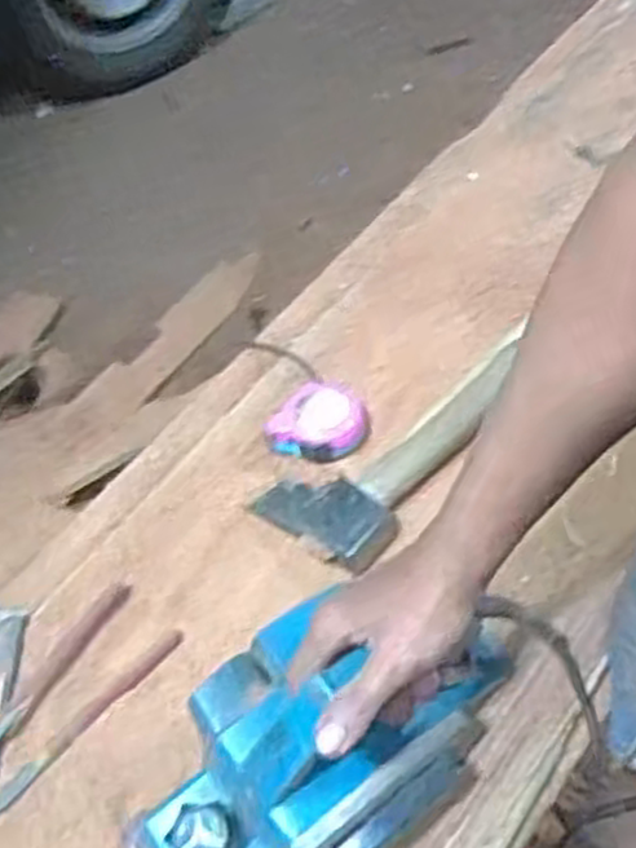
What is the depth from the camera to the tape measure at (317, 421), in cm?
79.3
